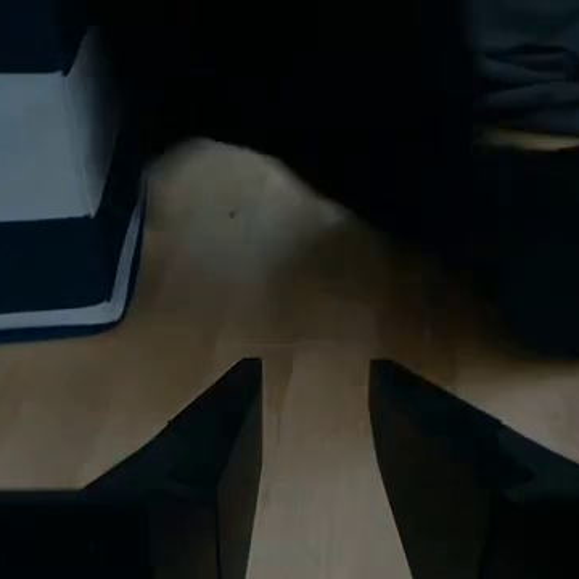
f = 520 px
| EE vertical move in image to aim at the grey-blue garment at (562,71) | up |
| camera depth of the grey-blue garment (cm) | 42.4 |
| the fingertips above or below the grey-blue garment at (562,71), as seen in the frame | below |
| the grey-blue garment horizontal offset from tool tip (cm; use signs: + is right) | +22.8 |
